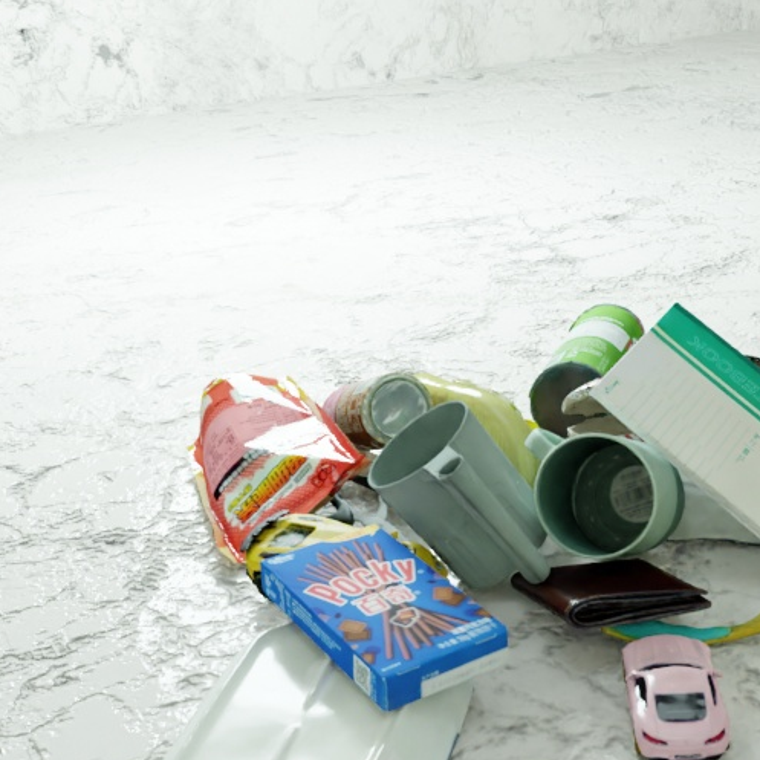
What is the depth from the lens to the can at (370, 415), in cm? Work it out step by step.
Edge pixels: (342, 431), (413, 374)
Physical span across the view ~ 7.3 cm
Span in the image = sqrt((413 - 342)**2 + (431 - 374)**2) = 91 px
Focal length ~ 1400 px
Distance from the camera = focal length * physical span / span in the image = 1400 * 7.3 / 91 = 112.3 cm
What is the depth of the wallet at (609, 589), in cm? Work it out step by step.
Edge pixels: (511, 579), (710, 604)
Physical span across the view ~ 13.0 cm
Span in the image = sqrt((710 - 511)**2 + (604 - 579)**2) = 201 px
Distance from the camera = focal length * physical span / span in the image = 1400 * 13.0 / 201 = 90.5 cm
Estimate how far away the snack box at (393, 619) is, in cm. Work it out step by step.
Edge pixels: (267, 530), (437, 692)
Physical span across the view ~ 14.1 cm
Span in the image = sqrt((437 - 267)**2 + (692 - 530)**2) = 235 px
Distance from the camera = focal length * physical span / span in the image = 1400 * 14.1 / 235 = 84.0 cm
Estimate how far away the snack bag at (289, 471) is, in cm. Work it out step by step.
Edge pixels: (217, 546), (343, 434)
Physical span across the view ~ 13.2 cm
Span in the image = sqrt((343 - 217)**2 + (546 - 434)**2) = 169 px
Distance from the camera = focal length * physical span / span in the image = 1400 * 13.2 / 169 = 109.3 cm
